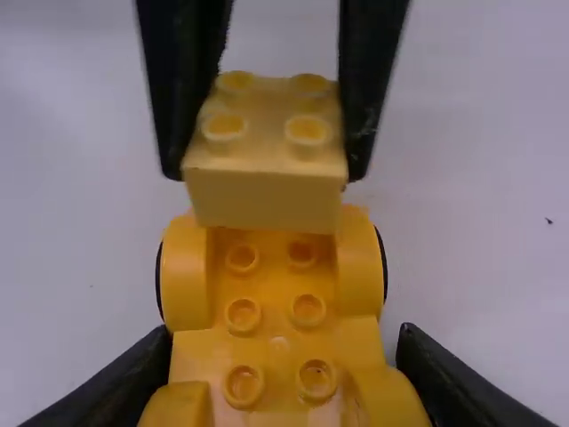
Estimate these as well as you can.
Query: Is the block @ (266,192) less than 21 millimeters from where the fingers end?
A. Yes B. No
Result: B
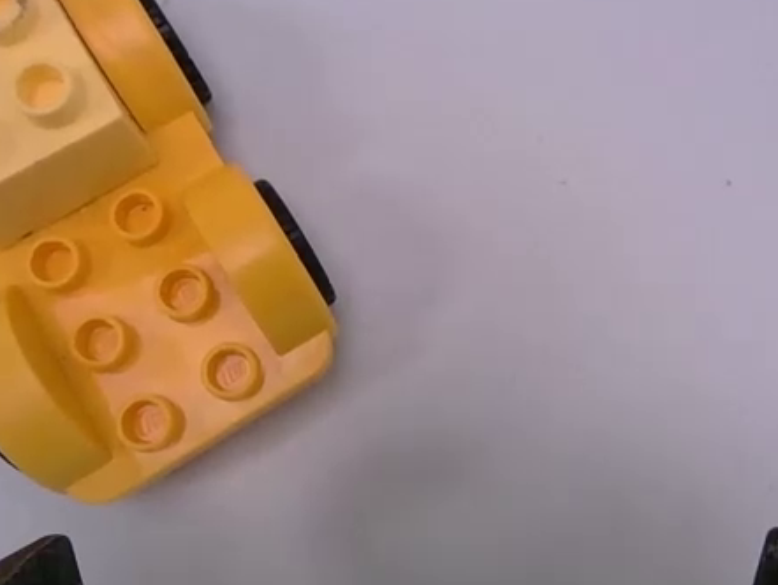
Query: Is the pale yellow block @ (0,90) less than 45 millimeters from where the fingers end?
A. Yes B. No
Result: B
